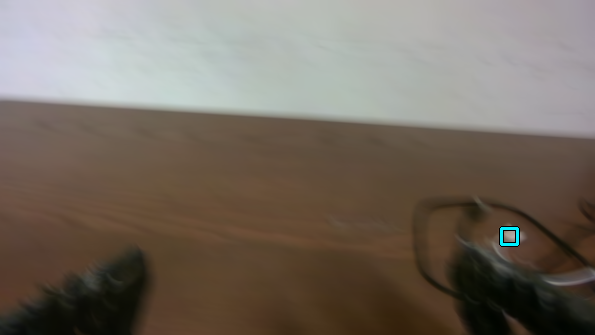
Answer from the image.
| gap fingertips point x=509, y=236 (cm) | 35 |
